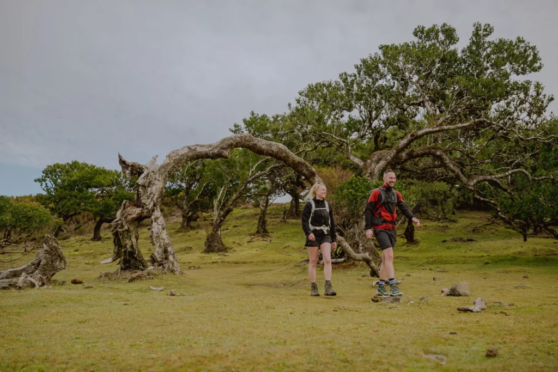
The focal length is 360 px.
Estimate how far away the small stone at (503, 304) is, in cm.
603.5
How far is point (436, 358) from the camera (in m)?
3.268
